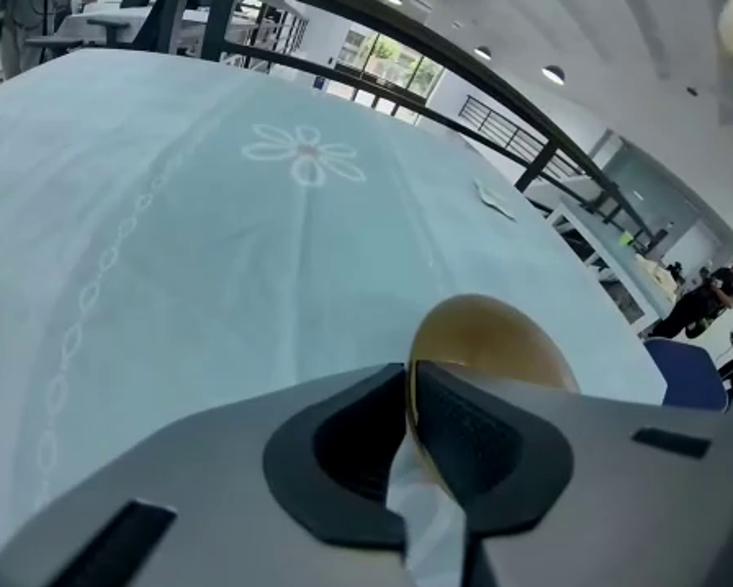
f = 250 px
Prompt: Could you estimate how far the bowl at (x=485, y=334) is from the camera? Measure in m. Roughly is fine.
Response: 0.14m.

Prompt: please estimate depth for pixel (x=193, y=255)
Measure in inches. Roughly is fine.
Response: 6in.

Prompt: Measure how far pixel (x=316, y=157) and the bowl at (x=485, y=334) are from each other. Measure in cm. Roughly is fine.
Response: 26cm.

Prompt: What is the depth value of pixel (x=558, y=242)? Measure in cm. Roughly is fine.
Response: 42cm.

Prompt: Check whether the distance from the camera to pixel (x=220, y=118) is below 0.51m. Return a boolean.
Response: True

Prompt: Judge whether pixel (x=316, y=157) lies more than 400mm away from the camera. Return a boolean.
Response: False

